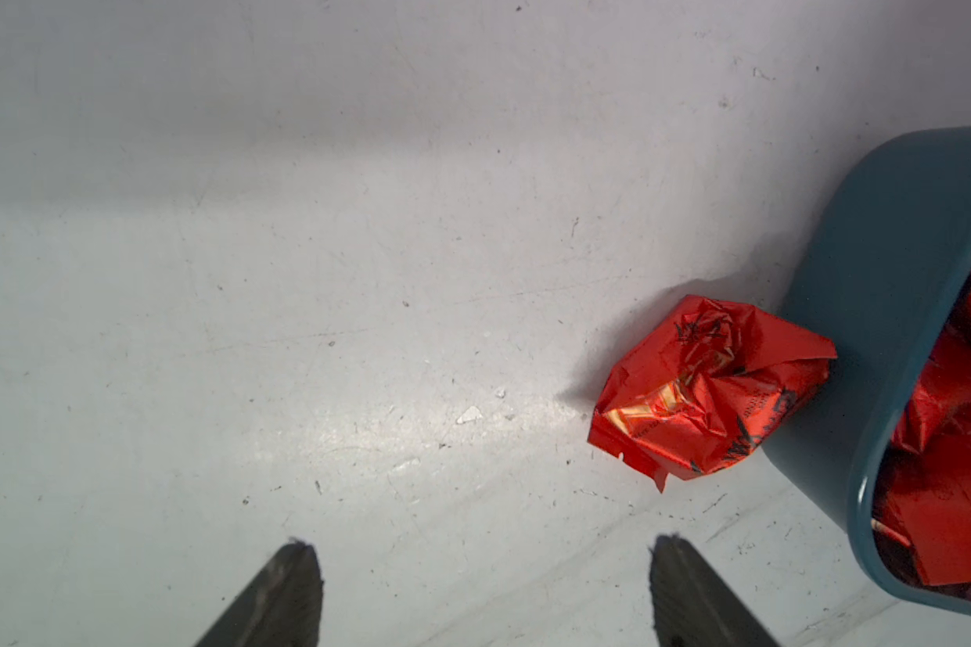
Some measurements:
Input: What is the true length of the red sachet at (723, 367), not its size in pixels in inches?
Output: 2.9in
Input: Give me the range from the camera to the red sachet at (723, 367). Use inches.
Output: 7.4in
